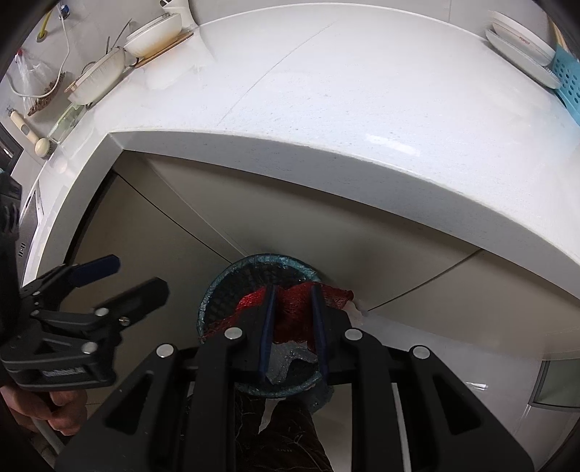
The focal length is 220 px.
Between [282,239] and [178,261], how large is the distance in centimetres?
24.7

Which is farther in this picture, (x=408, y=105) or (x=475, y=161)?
(x=408, y=105)

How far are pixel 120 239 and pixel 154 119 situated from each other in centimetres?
22.1

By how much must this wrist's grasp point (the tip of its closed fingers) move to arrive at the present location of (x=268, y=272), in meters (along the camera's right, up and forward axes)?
(-0.058, -0.037, 0.338)

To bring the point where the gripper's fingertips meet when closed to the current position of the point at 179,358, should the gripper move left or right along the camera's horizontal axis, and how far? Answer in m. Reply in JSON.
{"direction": "left", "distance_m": 0.041}

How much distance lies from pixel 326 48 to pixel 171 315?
55.5 centimetres

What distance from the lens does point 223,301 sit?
464 mm

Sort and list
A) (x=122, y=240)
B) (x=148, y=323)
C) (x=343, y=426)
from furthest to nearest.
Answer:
(x=343, y=426) → (x=148, y=323) → (x=122, y=240)

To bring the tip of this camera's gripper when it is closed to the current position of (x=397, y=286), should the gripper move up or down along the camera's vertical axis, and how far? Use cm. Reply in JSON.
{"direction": "down", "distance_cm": 4.1}

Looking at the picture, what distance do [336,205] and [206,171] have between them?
0.146 m

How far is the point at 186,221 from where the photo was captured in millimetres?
417

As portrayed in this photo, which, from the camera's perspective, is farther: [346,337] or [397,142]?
[397,142]

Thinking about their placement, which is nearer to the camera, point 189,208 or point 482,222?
point 482,222

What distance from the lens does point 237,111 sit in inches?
5.03

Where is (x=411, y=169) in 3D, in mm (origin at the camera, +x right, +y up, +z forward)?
(54, 31, 90)

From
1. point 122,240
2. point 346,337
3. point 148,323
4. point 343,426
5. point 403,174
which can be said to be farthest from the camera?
point 343,426

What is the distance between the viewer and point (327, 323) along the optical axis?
8.3 cm

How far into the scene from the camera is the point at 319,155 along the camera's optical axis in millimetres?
108

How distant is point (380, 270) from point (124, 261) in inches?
15.66

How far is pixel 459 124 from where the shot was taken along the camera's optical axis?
0.320ft

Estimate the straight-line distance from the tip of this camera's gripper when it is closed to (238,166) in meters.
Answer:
0.099

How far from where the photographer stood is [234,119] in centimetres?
12.5

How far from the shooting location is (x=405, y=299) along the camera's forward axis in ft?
1.210

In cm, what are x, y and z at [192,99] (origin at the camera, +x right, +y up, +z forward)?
(-8.9, 11.8, 15.2)

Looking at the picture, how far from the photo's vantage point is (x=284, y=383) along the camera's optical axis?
0.356 metres

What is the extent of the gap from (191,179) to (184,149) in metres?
0.123

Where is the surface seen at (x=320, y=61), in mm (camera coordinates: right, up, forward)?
(21, 147, 144)
